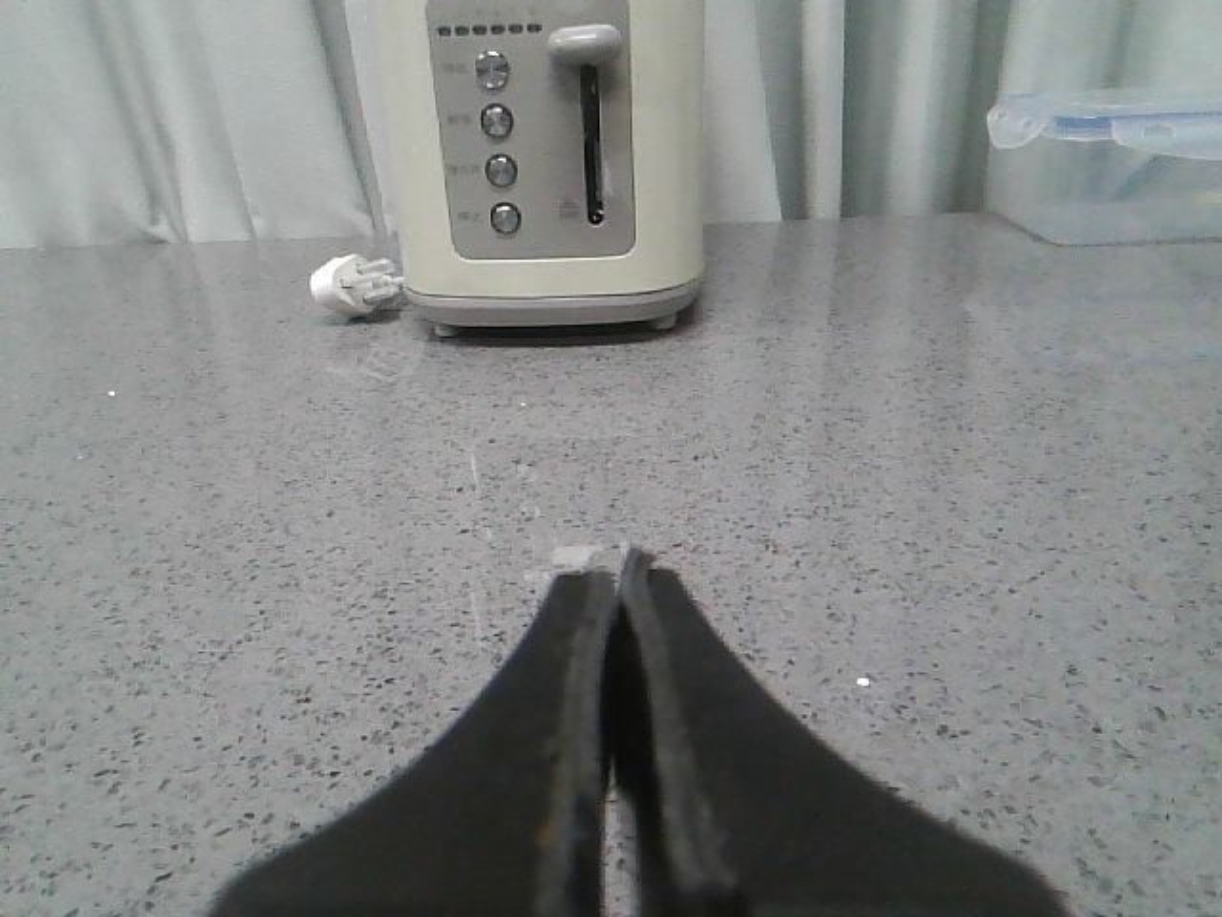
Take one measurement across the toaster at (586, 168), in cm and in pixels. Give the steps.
Actual size ≈ 13.8 cm
Opposite edges: (392, 168), (699, 168)
Size in the image = 699 - 392 = 307 px
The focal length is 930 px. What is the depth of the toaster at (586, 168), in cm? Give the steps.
Distance from the camera = focal length × actual size / size in the image = 930 × 13.8 / 307 = 41.8 cm
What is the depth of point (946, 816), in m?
0.19
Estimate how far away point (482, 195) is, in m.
0.41
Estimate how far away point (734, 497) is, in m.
0.31
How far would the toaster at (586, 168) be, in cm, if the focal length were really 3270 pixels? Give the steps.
Distance from the camera = focal length × actual size / size in the image = 3270 × 13.8 / 307 = 147.0 cm
